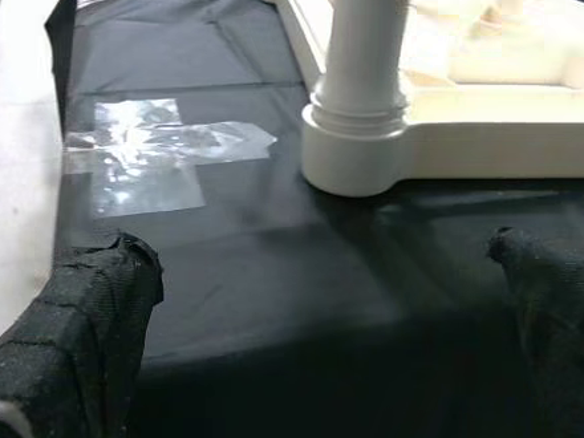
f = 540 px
the spot at pixel x=441, y=335-the spot at pixel x=467, y=24 closer to camera = spot at pixel x=441, y=335
distance the spot at pixel x=410, y=327 to the spot at pixel x=567, y=396 (metres) = 0.130
the spot at pixel x=410, y=327 camera range (metres) = 0.208
